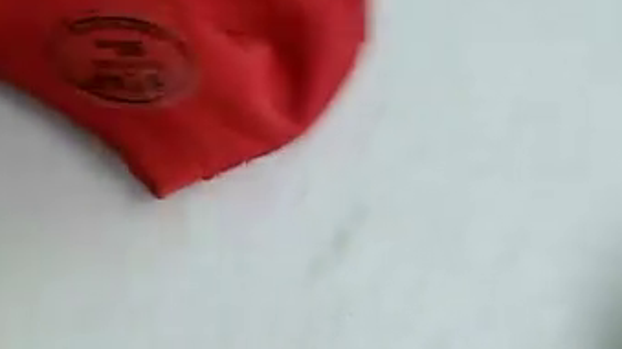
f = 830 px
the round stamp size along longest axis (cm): 3.5
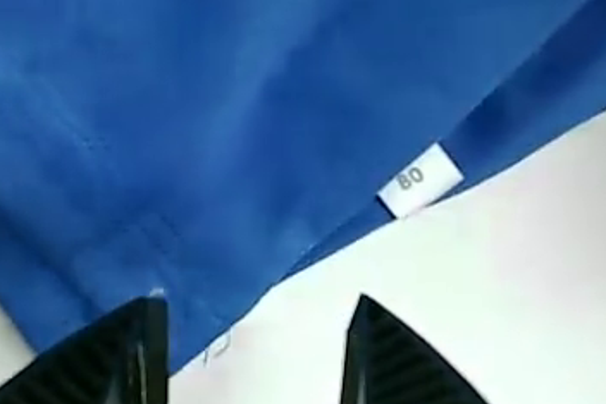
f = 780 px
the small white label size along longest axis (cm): 1.6
